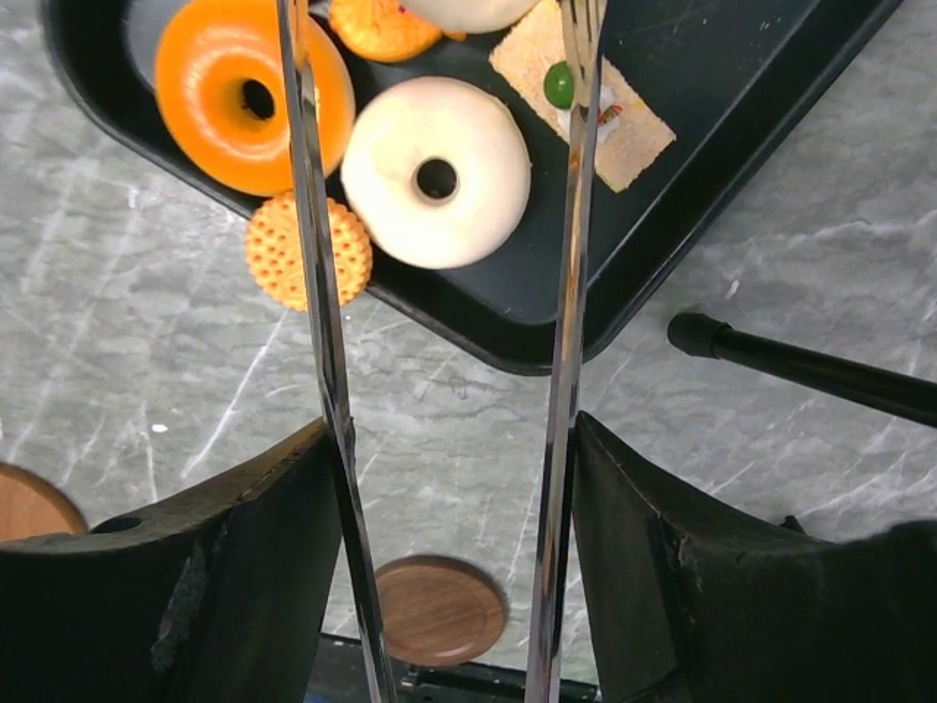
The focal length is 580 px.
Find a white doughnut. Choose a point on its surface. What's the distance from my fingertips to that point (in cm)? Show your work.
Where the fingertips would meet: at (458, 420), depth ≈ 14.9 cm
White doughnut: at (431, 117), depth ≈ 20.2 cm
Ahead = object depth - fingertip depth = 20.2 - 14.9 = 5.3 cm
Right of the fingertips ≈ -1.2 cm
Down from the fingertips ≈ -10.0 cm
Distance = √(ahead² + right² + down²) = √(5.3² + (-1.2)² + (-10.0)²) = 11.4 cm
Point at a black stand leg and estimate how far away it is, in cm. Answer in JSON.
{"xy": [902, 396], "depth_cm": 17.3}
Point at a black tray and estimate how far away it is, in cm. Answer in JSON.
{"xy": [729, 72], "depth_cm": 21.7}
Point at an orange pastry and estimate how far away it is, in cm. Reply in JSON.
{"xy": [220, 66], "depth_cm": 19.2}
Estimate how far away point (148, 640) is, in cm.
6.0
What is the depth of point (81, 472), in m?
0.313
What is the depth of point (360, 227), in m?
0.212
